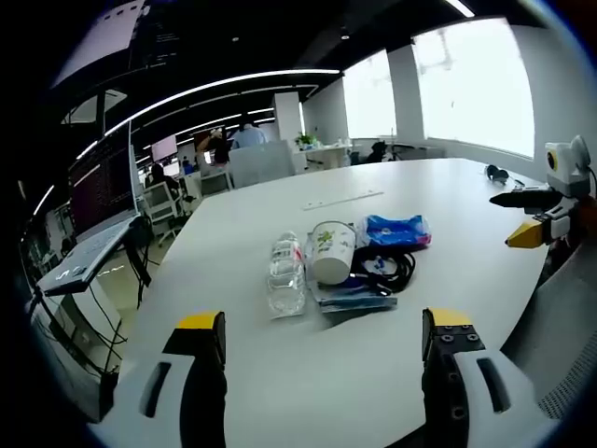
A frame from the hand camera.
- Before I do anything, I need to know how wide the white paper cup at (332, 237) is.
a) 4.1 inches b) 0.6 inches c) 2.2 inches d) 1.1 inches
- c
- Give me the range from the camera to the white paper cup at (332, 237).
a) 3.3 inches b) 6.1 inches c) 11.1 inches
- c
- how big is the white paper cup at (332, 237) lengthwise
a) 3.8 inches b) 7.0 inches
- a
